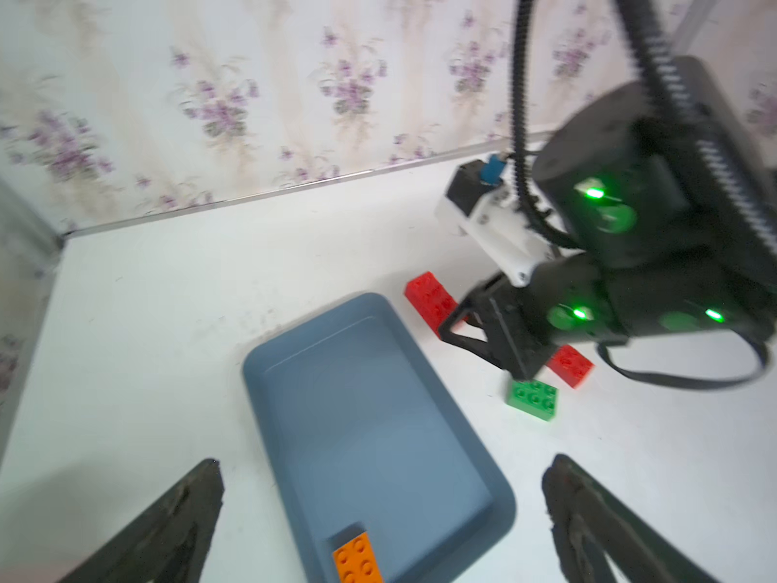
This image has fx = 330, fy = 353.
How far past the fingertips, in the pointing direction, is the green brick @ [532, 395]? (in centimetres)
20.9
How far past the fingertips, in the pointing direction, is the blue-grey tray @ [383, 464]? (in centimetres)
16.4
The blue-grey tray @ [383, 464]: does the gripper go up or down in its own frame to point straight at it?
down
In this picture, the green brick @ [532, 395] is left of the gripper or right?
right
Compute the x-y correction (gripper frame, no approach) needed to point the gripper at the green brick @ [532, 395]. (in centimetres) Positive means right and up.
[16.2, -17.6]
